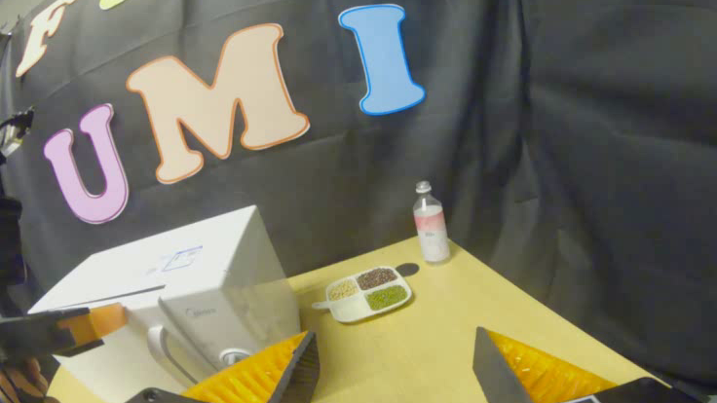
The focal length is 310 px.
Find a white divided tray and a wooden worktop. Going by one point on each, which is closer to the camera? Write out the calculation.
White divided tray: at (365, 295), depth ≈ 55.1 cm
Wooden worktop: at (409, 394), depth ≈ 32.5 cm
Depths: 32.5 < 55.1
Closer to the camera: wooden worktop
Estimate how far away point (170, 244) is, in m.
0.367
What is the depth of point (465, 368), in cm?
34.9
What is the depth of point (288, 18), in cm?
51.6
